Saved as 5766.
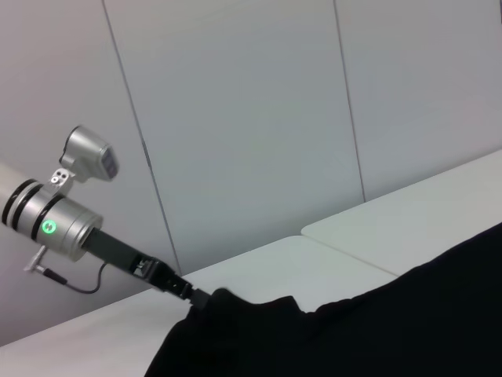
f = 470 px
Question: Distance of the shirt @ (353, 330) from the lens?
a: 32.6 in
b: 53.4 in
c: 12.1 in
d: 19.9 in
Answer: d

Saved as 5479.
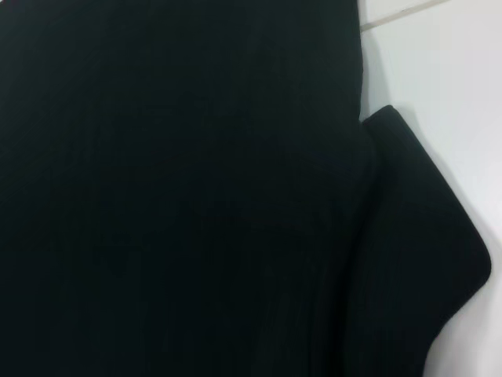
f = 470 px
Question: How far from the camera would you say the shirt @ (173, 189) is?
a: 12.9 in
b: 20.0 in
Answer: a

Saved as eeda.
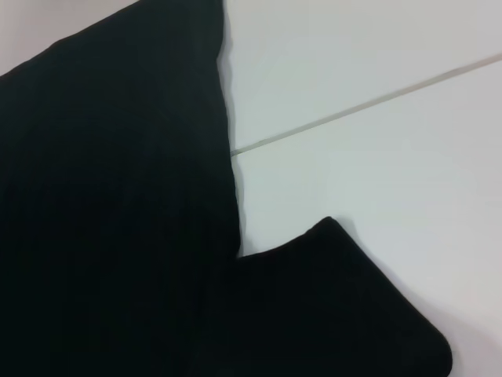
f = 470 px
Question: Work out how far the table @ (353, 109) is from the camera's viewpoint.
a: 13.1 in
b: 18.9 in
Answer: a

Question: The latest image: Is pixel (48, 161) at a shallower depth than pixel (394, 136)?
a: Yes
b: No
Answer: b

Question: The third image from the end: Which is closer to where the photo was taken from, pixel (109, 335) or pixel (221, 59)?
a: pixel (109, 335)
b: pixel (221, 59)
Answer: a

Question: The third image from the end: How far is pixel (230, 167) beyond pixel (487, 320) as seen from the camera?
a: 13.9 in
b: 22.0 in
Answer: a

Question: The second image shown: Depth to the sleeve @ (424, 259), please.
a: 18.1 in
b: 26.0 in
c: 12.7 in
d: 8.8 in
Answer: d

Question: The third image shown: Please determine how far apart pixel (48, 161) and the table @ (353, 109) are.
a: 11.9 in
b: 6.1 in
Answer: a

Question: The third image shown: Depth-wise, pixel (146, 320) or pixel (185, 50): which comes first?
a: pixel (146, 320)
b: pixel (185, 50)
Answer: a

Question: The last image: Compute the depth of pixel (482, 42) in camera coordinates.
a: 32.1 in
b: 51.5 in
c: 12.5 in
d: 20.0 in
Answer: c

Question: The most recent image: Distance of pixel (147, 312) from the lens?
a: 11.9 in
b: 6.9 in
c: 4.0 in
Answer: a

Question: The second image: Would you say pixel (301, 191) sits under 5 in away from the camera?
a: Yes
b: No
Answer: b

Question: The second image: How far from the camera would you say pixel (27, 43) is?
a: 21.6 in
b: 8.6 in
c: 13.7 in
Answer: a

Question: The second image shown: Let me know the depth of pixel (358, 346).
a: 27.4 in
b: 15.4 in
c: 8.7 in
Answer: c

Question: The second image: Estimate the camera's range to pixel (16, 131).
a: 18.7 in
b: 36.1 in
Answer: a

